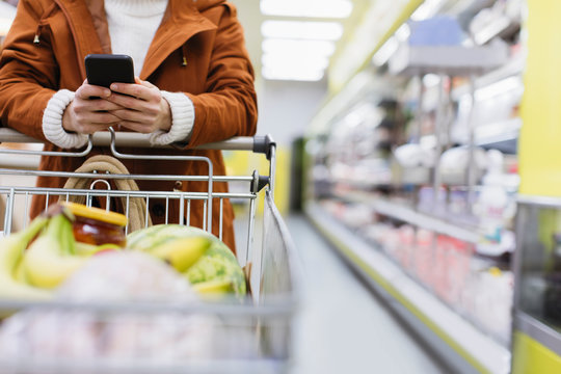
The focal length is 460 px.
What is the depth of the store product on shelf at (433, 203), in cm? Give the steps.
Endpoints: (440, 187), (440, 217)
Physical size ~ 24.8 cm
Size in the image = 217 - 187 = 30 px
Depth = focal length * physical size / size in the image = 460 * 24.8 / 30 = 380.3 cm
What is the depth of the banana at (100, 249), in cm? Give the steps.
Endpoints: (75, 247), (121, 249)
Physical size ~ 5.8 cm
Size in the image = sqrt((121 - 75)**2 + (249 - 247)**2) = 46 px
Depth = focal length * physical size / size in the image = 460 * 5.8 / 46 = 58.0 cm
